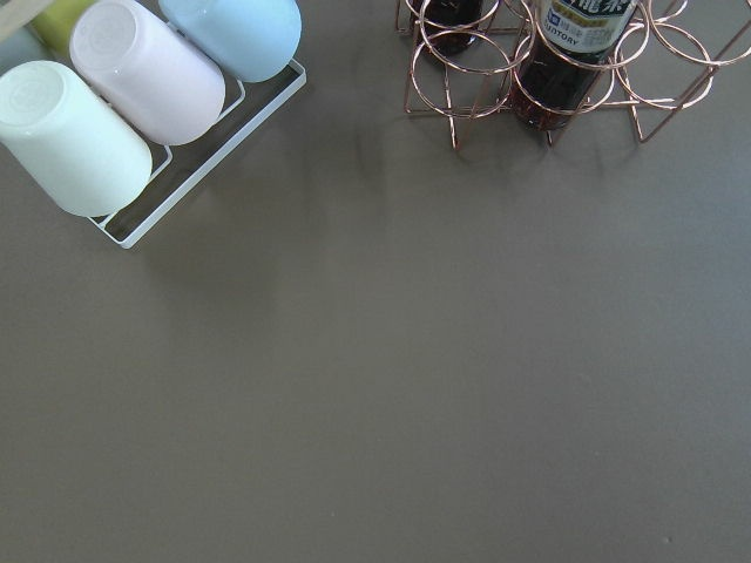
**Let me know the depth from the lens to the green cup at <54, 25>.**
0.378 m.

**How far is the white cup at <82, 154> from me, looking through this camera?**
0.333 m.

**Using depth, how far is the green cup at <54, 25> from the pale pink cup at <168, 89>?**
0.107 m.

